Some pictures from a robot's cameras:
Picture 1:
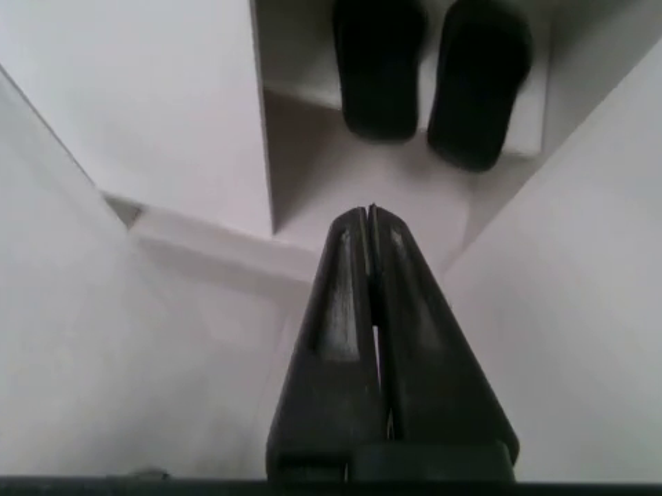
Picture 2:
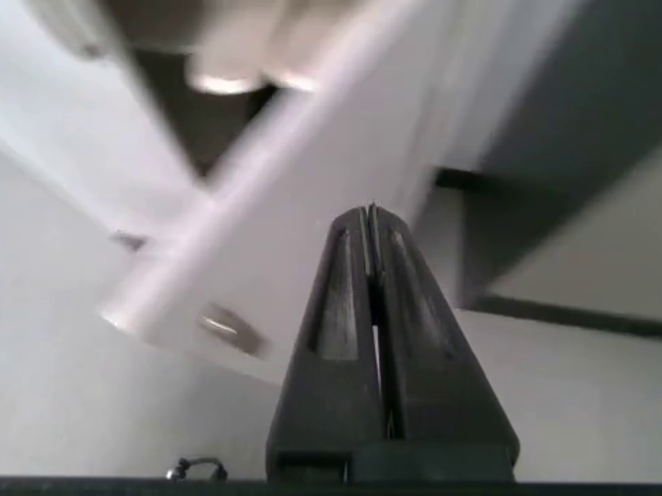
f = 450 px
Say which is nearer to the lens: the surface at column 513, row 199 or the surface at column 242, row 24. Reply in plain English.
Of the surface at column 513, row 199 and the surface at column 242, row 24, nearest the camera position is the surface at column 242, row 24.
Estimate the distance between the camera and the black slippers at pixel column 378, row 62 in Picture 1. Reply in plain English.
Measured from the camera, the black slippers at pixel column 378, row 62 in Picture 1 is 479 millimetres away.
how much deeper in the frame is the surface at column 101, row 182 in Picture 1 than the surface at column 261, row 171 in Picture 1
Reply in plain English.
Along the optical axis, the surface at column 101, row 182 in Picture 1 is offset behind the surface at column 261, row 171 in Picture 1 by 139 millimetres.
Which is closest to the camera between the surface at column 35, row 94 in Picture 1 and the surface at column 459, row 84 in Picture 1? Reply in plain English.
Checking the surface at column 35, row 94 in Picture 1 against the surface at column 459, row 84 in Picture 1, the one with less depth is the surface at column 459, row 84 in Picture 1.
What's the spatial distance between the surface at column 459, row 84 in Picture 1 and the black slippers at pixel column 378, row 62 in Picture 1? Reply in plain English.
As the crow flies, the surface at column 459, row 84 in Picture 1 to the black slippers at pixel column 378, row 62 in Picture 1 is 89 millimetres.
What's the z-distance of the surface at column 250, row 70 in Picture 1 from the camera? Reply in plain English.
The surface at column 250, row 70 in Picture 1 has a depth from the camera of 402 millimetres.
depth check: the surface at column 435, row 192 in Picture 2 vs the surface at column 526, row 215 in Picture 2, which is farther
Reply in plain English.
Ranking the surface at column 435, row 192 in Picture 2 and the surface at column 526, row 215 in Picture 2 by depth, the farther comes out as the surface at column 435, row 192 in Picture 2.
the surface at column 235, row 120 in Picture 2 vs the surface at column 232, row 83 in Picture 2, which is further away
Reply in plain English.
Between the surface at column 235, row 120 in Picture 2 and the surface at column 232, row 83 in Picture 2, the greater distance from the camera belongs to the surface at column 235, row 120 in Picture 2.
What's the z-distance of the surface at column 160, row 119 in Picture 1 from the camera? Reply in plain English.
The z-distance from the camera to the surface at column 160, row 119 in Picture 1 is 506 millimetres.
